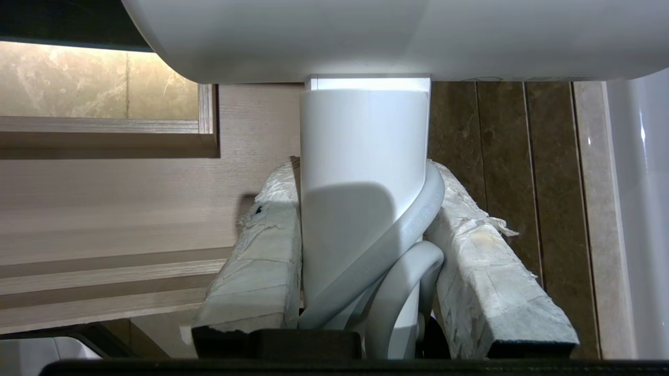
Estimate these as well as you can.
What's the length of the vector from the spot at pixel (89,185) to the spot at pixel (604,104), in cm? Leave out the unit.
68.1
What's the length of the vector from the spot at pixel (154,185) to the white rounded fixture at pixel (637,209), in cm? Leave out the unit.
62.6
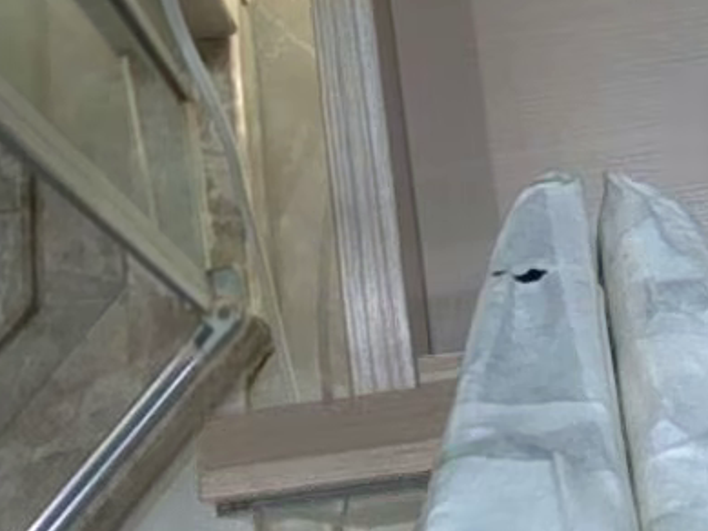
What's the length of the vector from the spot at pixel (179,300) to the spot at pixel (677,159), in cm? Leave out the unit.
32.7
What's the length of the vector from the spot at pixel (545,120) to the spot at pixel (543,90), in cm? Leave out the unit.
1.3
